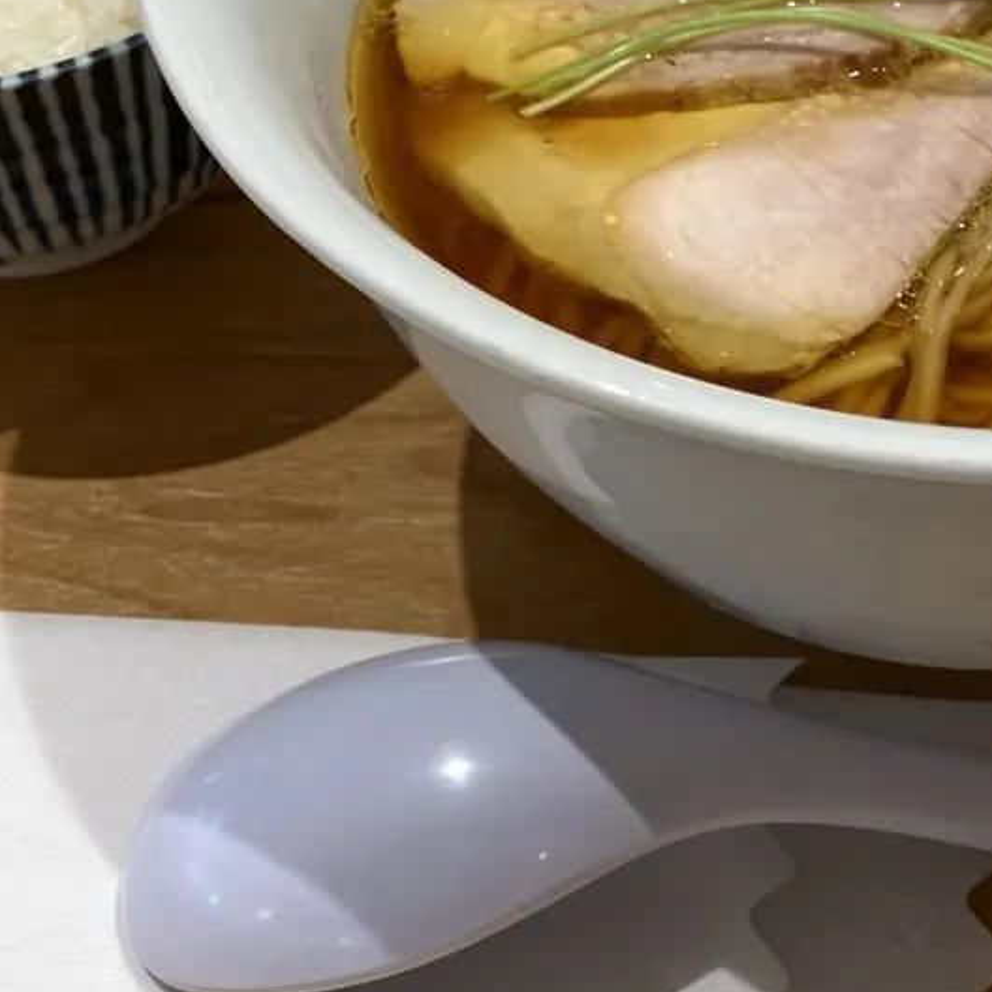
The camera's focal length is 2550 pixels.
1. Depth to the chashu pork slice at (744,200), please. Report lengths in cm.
~32.5 cm
